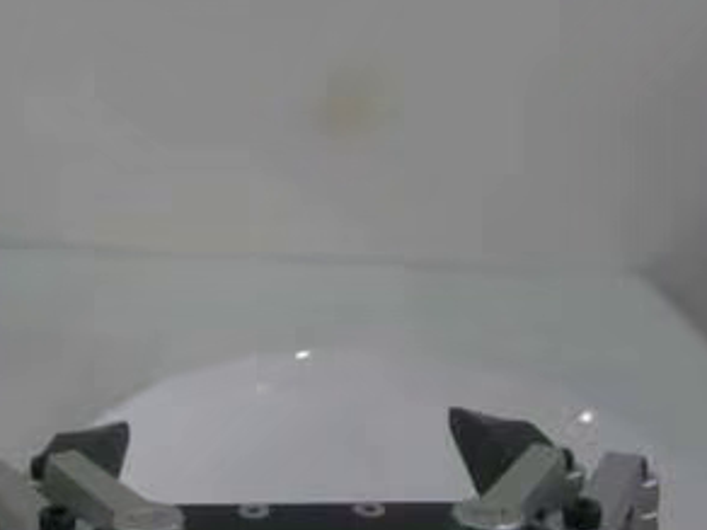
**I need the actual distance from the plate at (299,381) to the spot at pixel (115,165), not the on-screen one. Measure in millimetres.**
285

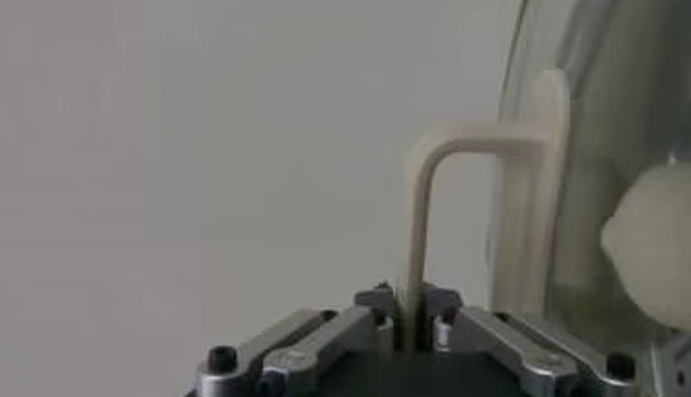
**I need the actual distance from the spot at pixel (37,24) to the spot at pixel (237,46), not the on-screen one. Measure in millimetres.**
150

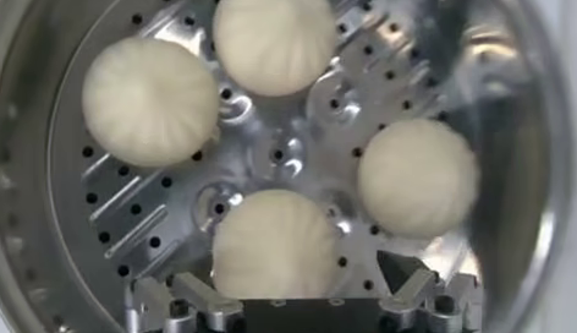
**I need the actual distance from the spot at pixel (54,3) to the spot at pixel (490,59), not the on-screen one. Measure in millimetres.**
242

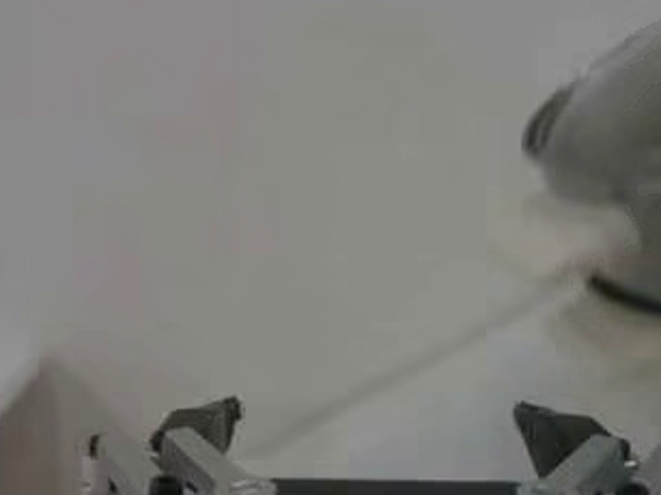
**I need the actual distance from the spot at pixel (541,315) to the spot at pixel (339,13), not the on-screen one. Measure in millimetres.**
323

